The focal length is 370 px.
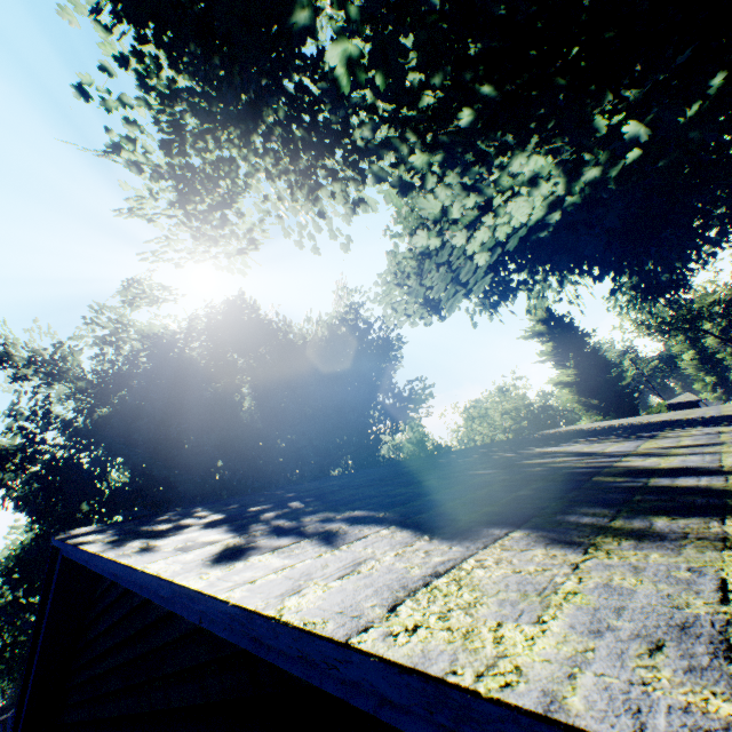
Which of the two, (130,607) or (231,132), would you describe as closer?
(130,607)

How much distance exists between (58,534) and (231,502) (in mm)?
1919

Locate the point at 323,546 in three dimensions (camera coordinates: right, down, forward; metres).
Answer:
(-0.22, 0.94, 1.91)

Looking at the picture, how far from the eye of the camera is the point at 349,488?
4.58 meters

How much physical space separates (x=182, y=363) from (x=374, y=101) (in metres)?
16.6

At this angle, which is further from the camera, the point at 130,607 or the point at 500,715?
the point at 130,607

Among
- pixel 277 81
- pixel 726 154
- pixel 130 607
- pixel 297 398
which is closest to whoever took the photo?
pixel 130 607

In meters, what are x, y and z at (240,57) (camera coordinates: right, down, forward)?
(-1.85, -4.55, 5.41)

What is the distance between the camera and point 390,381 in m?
23.3

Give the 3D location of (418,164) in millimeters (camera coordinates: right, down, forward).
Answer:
(747, -2898, 5254)

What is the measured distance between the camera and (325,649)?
37.9 inches

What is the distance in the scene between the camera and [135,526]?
4.05 meters

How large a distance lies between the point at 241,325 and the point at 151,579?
21.8 m

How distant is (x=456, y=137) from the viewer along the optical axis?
206 inches

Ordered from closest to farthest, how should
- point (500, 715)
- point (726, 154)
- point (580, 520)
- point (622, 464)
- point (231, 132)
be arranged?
1. point (500, 715)
2. point (580, 520)
3. point (622, 464)
4. point (231, 132)
5. point (726, 154)

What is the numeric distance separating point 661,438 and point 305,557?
5.29m

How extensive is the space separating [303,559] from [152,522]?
136 inches

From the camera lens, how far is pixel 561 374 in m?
37.4

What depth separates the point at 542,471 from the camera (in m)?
3.45

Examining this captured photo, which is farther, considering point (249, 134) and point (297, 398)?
point (297, 398)

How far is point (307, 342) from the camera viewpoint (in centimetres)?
2045

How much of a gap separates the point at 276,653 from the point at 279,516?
2.00 m

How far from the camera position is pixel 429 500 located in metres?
2.82
